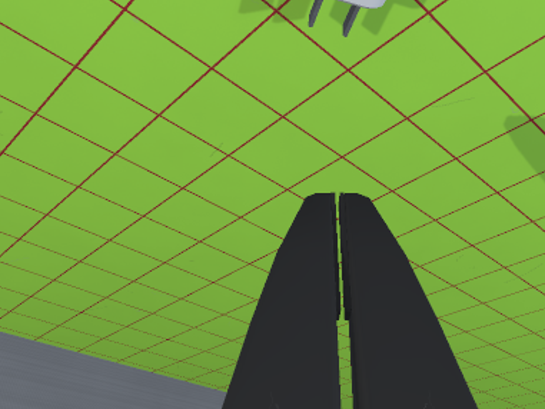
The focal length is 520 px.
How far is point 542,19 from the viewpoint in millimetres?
180

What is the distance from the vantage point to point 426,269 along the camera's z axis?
345 mm

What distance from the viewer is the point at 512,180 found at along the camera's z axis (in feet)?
0.85

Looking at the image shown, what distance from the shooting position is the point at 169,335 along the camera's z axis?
0.47 metres

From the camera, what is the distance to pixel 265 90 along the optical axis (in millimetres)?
220

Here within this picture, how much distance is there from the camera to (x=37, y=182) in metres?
0.29
